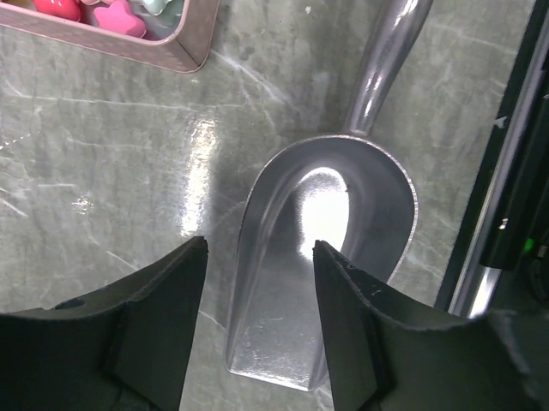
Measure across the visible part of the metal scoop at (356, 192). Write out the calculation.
Actual span ≈ 7.4 cm
Edge pixels: (263, 169), (416, 207)
Apparent span = √((416 - 263)² + (207 - 169)²) = 158 px
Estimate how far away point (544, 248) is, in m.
0.185
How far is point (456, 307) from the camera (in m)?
0.211
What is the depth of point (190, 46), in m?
0.148
